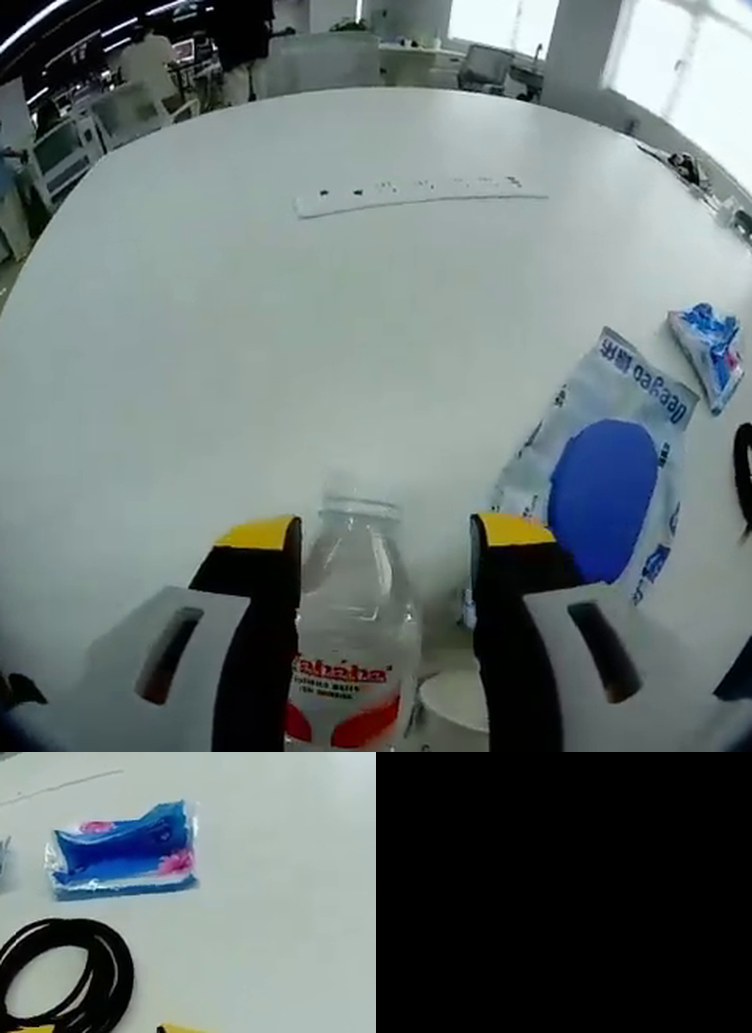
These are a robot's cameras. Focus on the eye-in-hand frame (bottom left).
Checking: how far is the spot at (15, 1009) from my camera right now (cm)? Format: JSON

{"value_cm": 17.2}

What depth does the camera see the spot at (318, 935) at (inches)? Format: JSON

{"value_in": 7.2}

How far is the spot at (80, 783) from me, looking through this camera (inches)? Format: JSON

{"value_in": 19.0}

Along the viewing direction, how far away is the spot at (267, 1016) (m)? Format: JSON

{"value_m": 0.150}

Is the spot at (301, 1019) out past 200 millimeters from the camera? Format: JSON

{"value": false}

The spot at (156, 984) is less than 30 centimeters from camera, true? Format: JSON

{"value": true}

